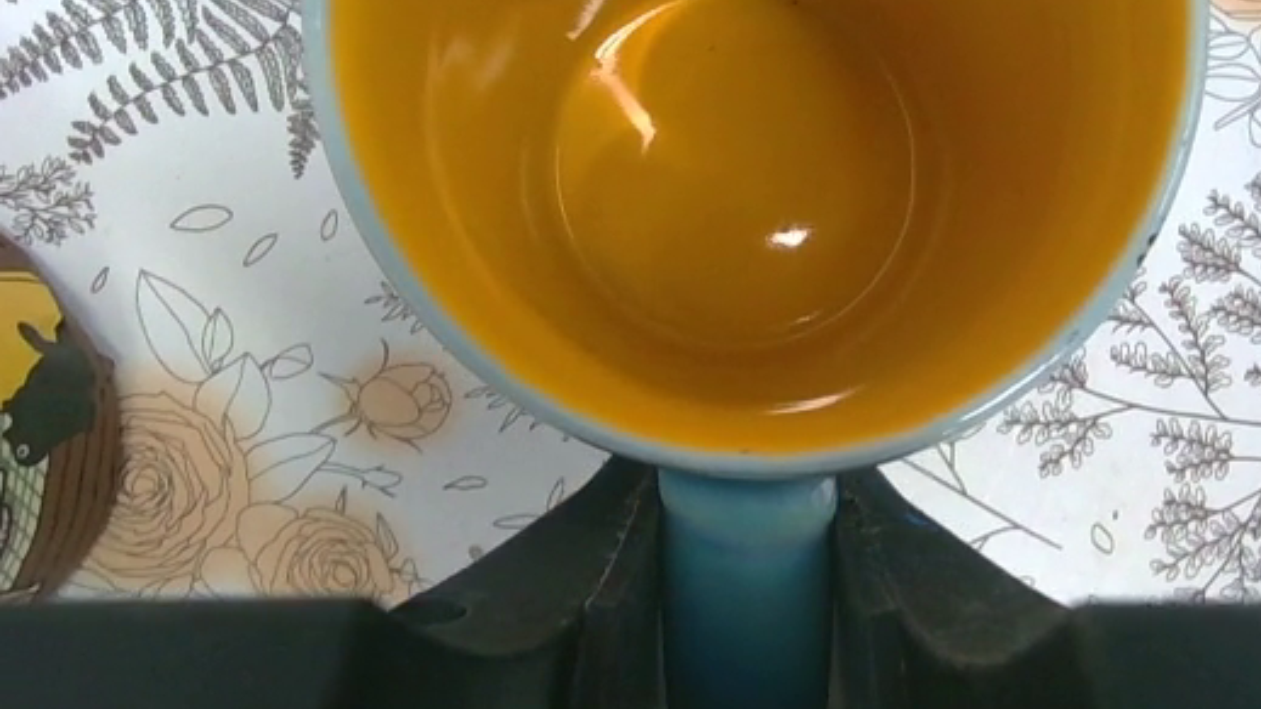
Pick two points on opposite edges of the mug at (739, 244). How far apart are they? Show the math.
Actual size ≈ 7.1 cm
Edges: (368, 244), (1148, 244)
Apparent size = 1148 - 368 = 780 px
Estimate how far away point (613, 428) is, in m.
0.086
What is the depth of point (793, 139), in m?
0.144
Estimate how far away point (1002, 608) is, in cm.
7.7
